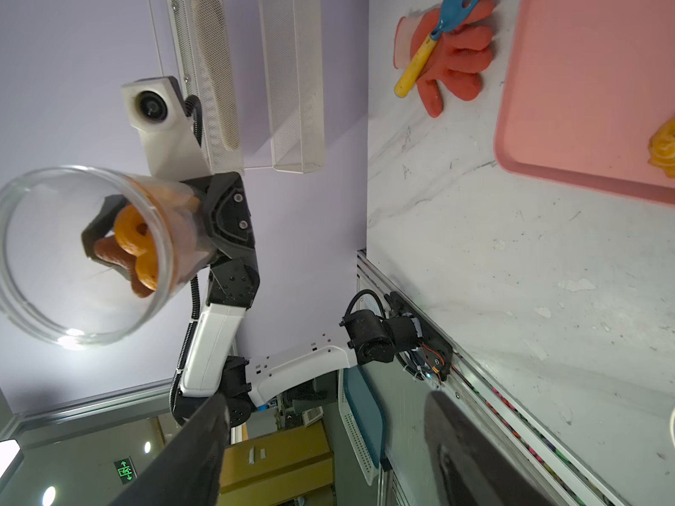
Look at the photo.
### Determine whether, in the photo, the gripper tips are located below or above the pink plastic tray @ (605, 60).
below

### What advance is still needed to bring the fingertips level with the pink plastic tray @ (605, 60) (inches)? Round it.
8 inches

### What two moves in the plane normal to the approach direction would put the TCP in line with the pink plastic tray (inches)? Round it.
right: 9 inches and up: 4 inches

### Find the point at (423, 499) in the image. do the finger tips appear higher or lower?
higher

